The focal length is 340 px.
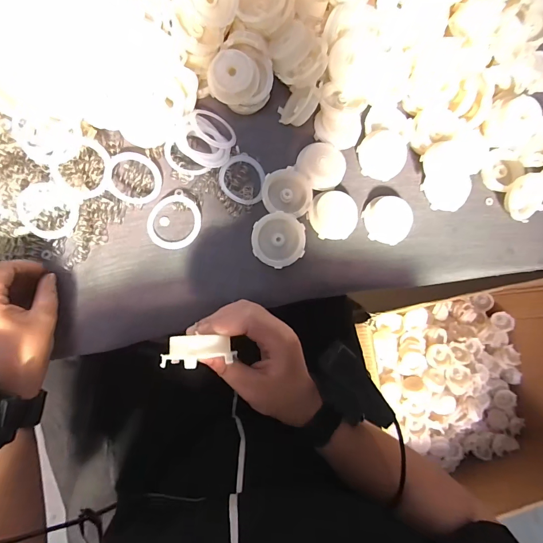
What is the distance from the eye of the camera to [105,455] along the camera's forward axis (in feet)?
1.345

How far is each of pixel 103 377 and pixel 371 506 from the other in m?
0.340

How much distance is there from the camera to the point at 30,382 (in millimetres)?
270

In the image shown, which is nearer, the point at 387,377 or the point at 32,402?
the point at 32,402

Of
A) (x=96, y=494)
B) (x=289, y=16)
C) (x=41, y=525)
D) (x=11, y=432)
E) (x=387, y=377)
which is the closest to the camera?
(x=11, y=432)

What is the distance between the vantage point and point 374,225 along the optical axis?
0.382 meters

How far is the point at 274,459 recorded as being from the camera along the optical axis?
13.55 inches

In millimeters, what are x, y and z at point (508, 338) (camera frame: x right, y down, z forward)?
(624, 175, 900)

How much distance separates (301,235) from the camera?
350 millimetres

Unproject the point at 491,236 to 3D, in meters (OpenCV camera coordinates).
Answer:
(0.265, -0.042, 0.413)

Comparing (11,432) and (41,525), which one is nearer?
(11,432)

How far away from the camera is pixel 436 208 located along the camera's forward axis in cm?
40.5

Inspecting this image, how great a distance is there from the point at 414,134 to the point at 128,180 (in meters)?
0.326

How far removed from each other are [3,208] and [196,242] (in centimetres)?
18.0

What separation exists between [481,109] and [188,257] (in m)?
0.370

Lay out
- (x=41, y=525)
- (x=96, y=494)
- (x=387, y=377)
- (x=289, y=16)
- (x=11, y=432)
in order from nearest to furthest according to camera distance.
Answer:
1. (x=11, y=432)
2. (x=41, y=525)
3. (x=289, y=16)
4. (x=96, y=494)
5. (x=387, y=377)

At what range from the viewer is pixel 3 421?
239 mm

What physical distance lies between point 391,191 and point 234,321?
0.261 m

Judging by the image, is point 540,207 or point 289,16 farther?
point 540,207

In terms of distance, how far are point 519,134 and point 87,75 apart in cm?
49.4

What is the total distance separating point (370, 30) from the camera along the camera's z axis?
366 millimetres

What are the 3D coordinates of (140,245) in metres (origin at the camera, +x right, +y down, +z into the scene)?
(-0.133, -0.026, 0.345)

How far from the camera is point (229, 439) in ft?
1.264
